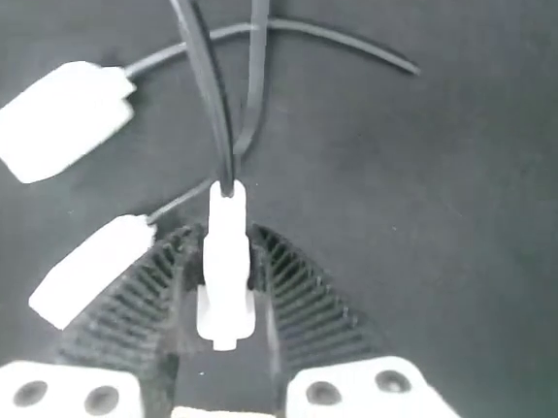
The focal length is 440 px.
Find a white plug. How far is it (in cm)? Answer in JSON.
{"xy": [225, 287], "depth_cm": 11.5}
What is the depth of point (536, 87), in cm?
18.5
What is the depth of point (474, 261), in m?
0.204
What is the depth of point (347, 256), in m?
0.205
